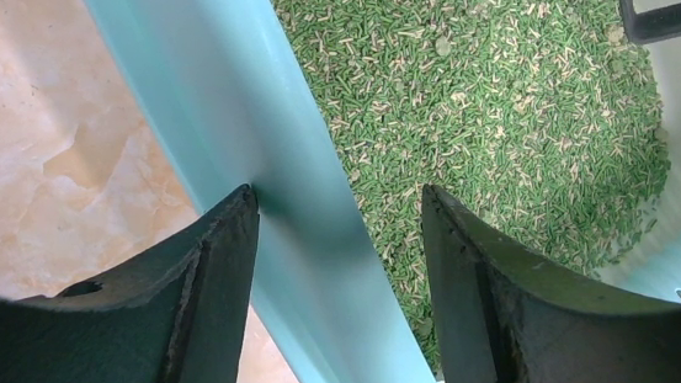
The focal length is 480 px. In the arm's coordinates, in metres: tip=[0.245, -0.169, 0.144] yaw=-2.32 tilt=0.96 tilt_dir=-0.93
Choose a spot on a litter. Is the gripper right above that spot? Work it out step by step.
Litter: pixel (456, 25)
Spot straight below the gripper: (341, 197)
Gap right in the picture ≈ 0.094 m
Gap up in the picture ≈ 0.091 m
Picture right, in the arm's axes = (cos(yaw), sin(yaw)) = (cos(-2.32), sin(-2.32)) = (-0.681, -0.732)
Picture up, in the arm's axes = (-sin(yaw), cos(yaw)) = (0.732, -0.681)
Move = gap right × picture right + gap up × picture up = 0.094 × (-0.681, -0.732) + 0.091 × (0.732, -0.681) = (0.003, -0.131) m
New position = tip + move = (0.245, -0.169) + (0.003, -0.131) = (0.248, -0.300) m
Length of the move = √(0.003² + (-0.131)²) = 0.131 m
Lined up (within 0.02 m)? 0.131 ≥ 0.02, so no
